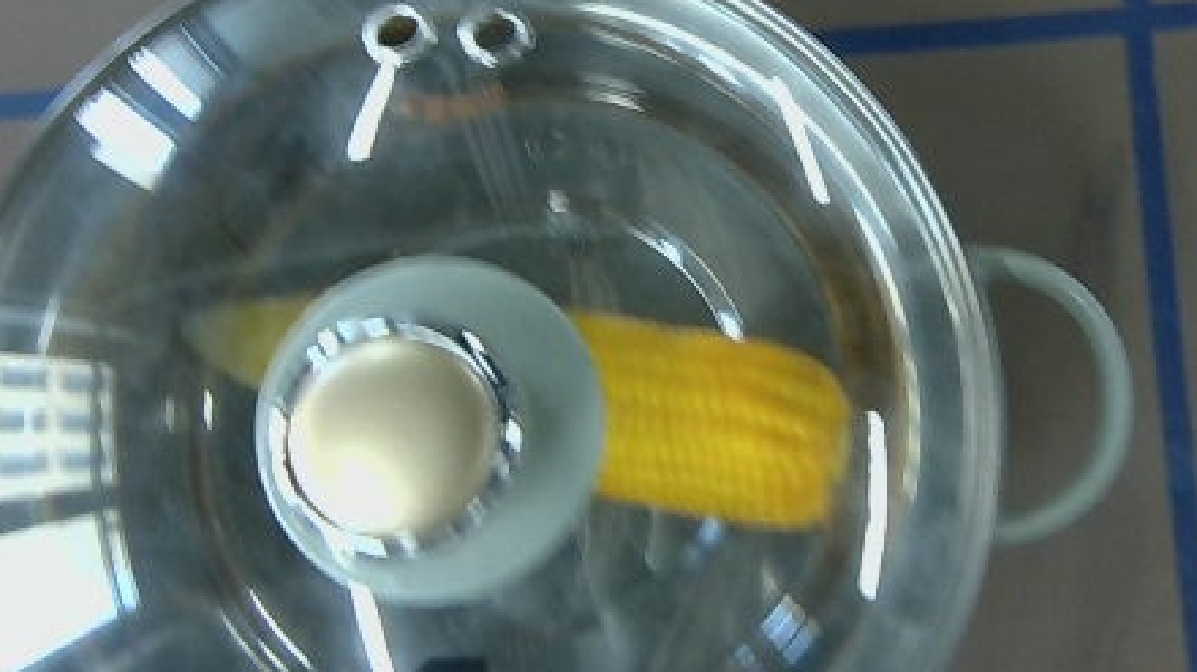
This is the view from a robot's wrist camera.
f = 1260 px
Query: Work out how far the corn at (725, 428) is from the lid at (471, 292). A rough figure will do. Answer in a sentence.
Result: As the crow flies, the corn at (725, 428) to the lid at (471, 292) is 10 centimeters.
